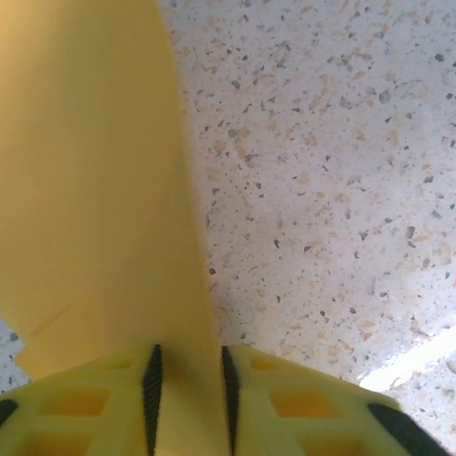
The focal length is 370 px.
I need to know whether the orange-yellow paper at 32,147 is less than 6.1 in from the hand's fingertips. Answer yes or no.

Yes.

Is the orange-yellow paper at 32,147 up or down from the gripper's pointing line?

Up.

